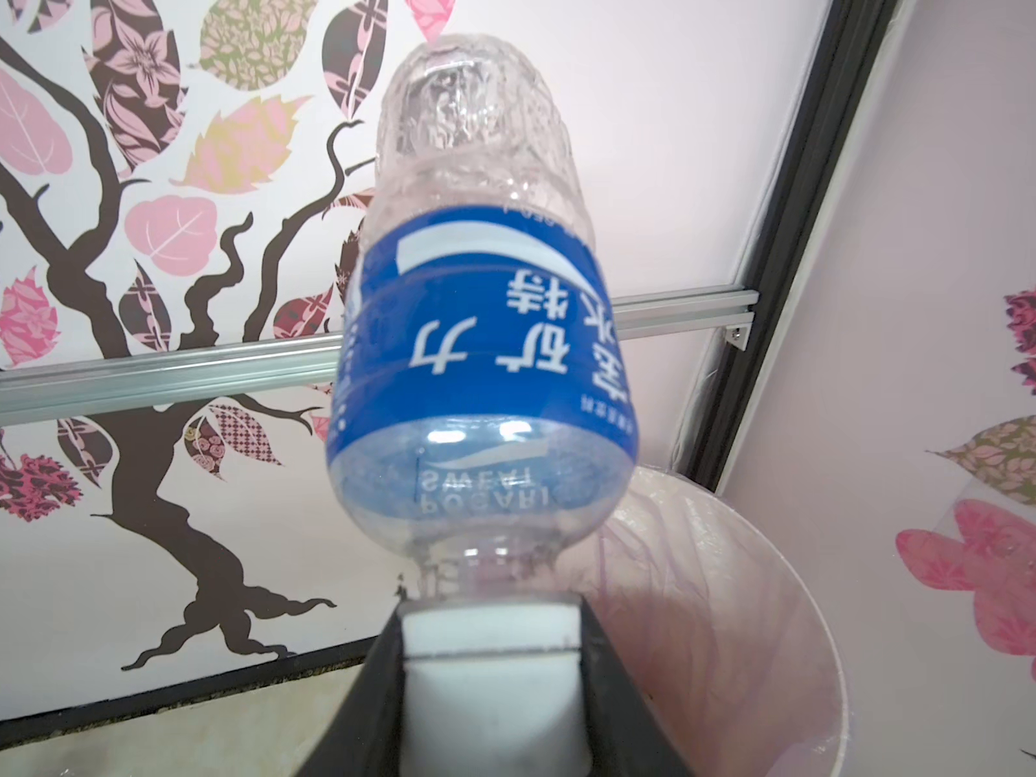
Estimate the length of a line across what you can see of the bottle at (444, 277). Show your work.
Physical span ≈ 12.1 cm
Edge pixels: (398, 68), (513, 585)
Apparent span = √((513 - 398)² + (585 - 68)²) = 530 px
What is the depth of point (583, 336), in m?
0.078
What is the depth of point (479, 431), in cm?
6.5
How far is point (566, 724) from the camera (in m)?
0.067
